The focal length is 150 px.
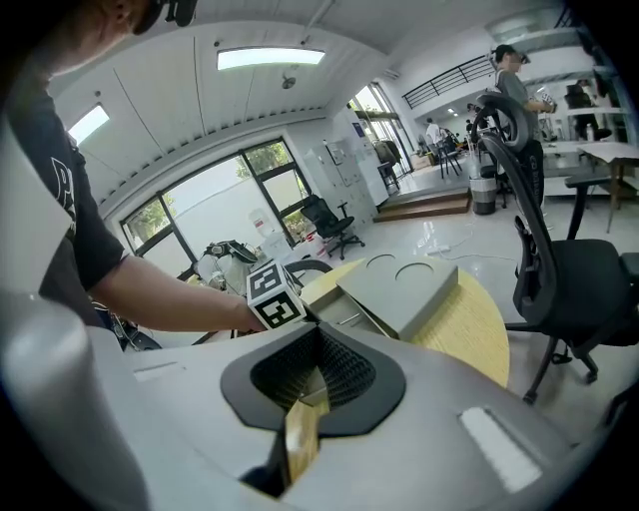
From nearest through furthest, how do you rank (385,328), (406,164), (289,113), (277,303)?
(277,303)
(385,328)
(289,113)
(406,164)

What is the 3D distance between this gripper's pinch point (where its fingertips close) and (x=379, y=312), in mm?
200

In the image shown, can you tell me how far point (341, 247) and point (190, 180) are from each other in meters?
2.917

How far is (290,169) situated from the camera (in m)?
2.910

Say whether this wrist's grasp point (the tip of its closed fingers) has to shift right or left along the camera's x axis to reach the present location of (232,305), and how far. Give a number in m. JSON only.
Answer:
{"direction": "left", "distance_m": 0.148}

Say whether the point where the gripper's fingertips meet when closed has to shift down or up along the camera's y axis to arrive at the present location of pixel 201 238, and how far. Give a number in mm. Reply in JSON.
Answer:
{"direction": "up", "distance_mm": 263}

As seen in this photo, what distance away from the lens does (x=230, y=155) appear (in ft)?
7.573

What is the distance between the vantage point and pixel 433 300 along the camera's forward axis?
0.753ft

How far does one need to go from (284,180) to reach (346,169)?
4.212 feet

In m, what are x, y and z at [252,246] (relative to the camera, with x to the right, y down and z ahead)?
(-1.255, -0.079, 2.659)

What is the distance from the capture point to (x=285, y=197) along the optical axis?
294.5cm

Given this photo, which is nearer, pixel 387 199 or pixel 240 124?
pixel 240 124

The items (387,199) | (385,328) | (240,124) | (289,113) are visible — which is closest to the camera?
(385,328)

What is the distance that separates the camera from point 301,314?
0.215m

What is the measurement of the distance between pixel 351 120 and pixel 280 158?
236.8cm

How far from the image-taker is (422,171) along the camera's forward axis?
4.151 metres

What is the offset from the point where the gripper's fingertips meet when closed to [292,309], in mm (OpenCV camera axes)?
(-34, 34, 103)

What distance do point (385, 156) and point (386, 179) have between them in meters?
0.686

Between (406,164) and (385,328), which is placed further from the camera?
(406,164)

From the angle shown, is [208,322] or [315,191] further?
[315,191]

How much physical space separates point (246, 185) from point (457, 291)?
3.129 metres

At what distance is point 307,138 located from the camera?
2738 mm

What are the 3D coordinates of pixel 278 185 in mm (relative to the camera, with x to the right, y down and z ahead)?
(-843, -1316, 2853)

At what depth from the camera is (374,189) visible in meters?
3.070

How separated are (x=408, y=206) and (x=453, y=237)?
55.69 inches

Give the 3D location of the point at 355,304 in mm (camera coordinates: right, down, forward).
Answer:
(91, 138, 363)

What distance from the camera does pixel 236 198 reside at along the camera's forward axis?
247.3cm
